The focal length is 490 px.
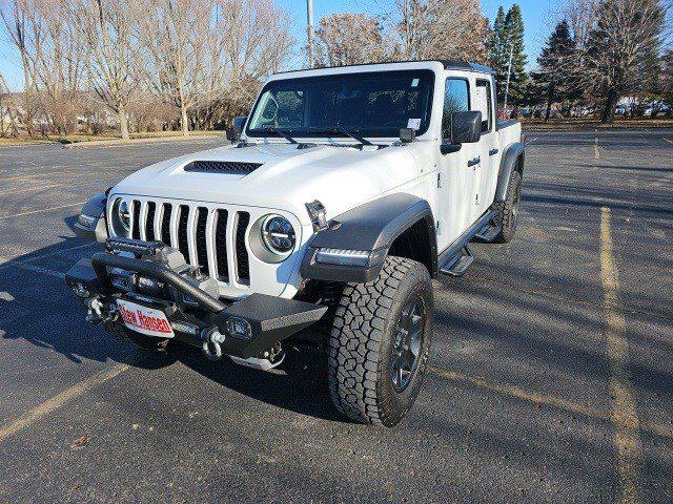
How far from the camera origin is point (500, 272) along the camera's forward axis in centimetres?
524

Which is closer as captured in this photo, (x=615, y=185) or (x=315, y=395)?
(x=315, y=395)

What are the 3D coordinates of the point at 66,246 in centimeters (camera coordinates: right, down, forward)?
(-357, -8, 655)

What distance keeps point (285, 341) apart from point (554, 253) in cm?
427

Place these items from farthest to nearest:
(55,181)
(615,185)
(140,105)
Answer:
1. (140,105)
2. (55,181)
3. (615,185)

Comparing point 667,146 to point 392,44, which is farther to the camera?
point 392,44

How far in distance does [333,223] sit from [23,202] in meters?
9.81

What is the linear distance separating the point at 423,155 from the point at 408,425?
1.77 m

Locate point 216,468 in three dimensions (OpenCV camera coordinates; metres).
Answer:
(-0.61, 1.11, 2.52)

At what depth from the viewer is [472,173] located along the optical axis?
4.45m

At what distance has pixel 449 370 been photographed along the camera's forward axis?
3361mm

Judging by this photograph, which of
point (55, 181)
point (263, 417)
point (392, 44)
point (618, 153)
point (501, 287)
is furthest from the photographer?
point (392, 44)

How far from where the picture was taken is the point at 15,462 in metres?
2.60

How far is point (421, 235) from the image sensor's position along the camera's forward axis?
10.3ft

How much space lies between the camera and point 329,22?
30969 millimetres

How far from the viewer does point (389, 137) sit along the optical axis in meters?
3.59

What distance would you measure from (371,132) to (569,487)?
2.54 meters

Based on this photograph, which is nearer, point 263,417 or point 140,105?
point 263,417

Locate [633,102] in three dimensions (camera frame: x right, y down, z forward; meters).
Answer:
(28.43, -14.34, 47.34)

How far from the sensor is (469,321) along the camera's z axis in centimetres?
405

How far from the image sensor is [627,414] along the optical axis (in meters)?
2.84

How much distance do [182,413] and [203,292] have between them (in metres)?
1.04

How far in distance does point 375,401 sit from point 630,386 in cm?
175
